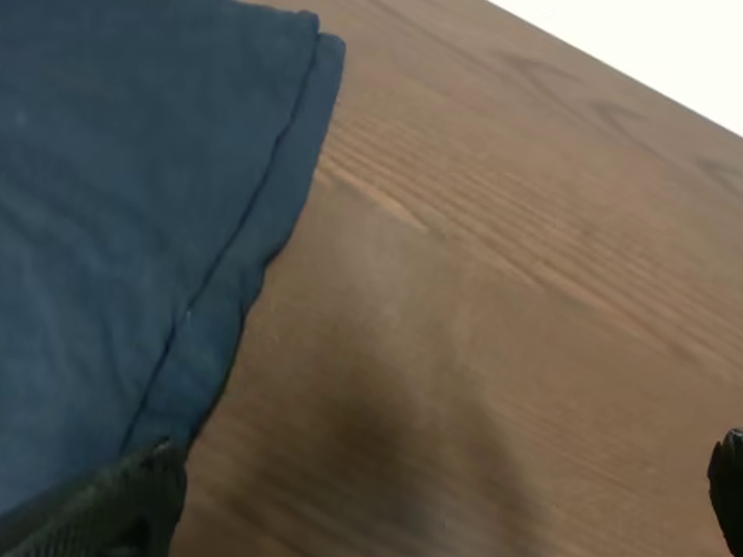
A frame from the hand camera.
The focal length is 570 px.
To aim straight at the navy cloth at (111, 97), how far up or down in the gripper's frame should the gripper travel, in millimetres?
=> Up by 23 mm
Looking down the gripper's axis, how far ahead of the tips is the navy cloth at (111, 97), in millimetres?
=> 222 mm
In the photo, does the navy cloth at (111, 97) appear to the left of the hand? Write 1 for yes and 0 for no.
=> 1
